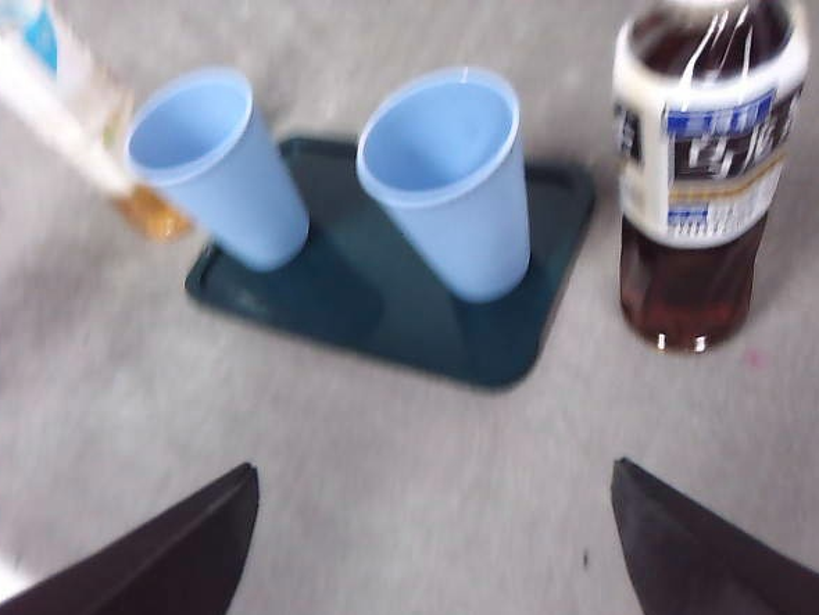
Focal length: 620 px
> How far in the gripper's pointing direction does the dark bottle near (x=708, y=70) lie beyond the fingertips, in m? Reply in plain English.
Estimated 0.104 m.
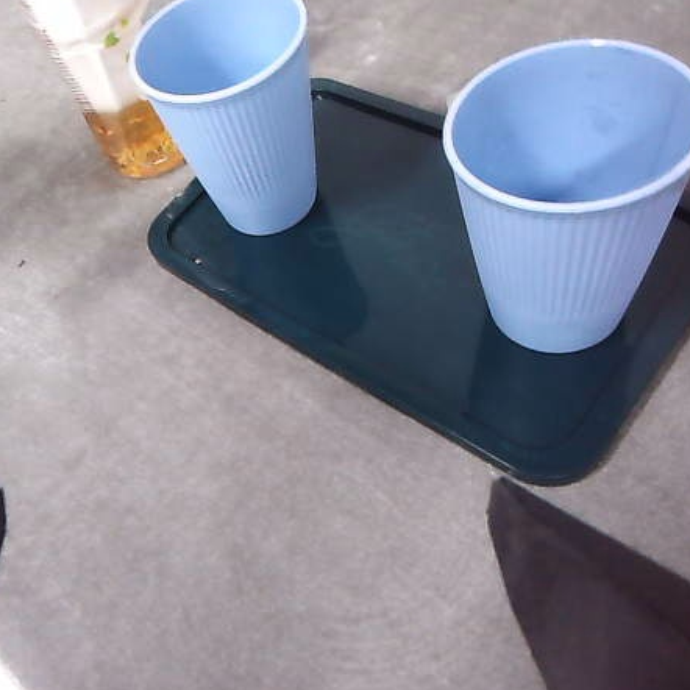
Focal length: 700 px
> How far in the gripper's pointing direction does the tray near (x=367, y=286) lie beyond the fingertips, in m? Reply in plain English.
Estimated 0.237 m.
